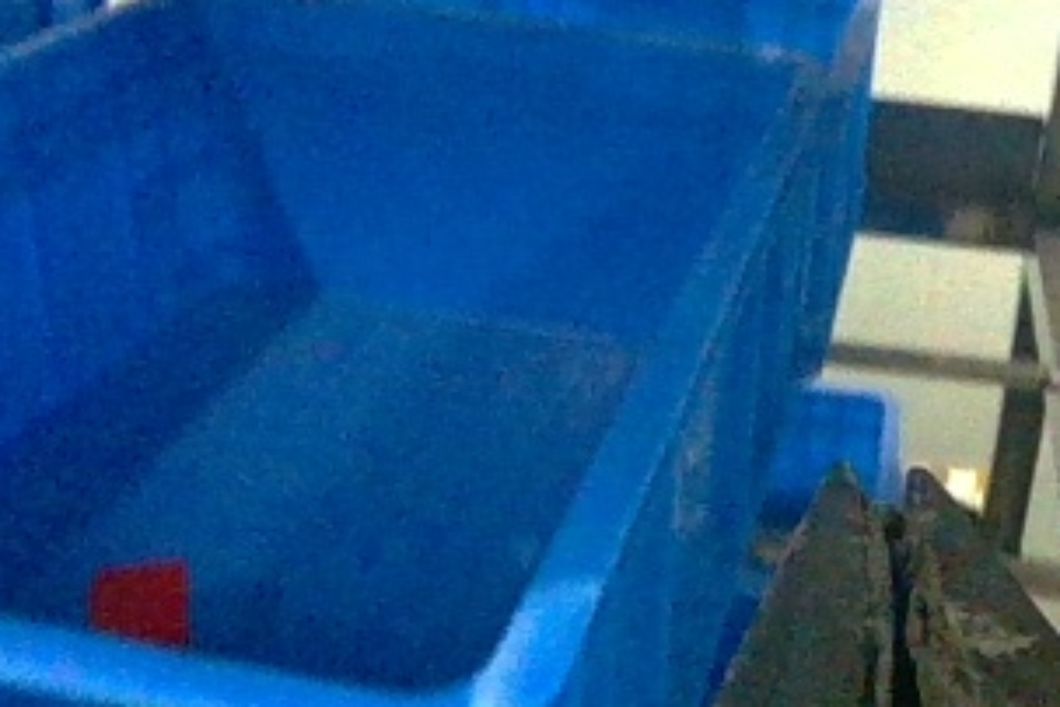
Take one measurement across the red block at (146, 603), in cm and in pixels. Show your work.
Physical span ≈ 3.2 cm
Endpoints: (89, 603), (190, 603)
Apparent span = 190 - 89 = 101 px
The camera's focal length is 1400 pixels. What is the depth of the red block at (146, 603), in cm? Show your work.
Depth = focal length * physical span / apparent span = 1400 * 3.2 / 101 = 44.4 cm
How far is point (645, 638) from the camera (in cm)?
36.2
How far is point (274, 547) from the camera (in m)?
0.556
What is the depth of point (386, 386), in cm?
66.7
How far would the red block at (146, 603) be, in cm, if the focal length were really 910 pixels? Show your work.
Depth = focal length * physical span / apparent span = 910 * 3.2 / 101 = 28.8 cm
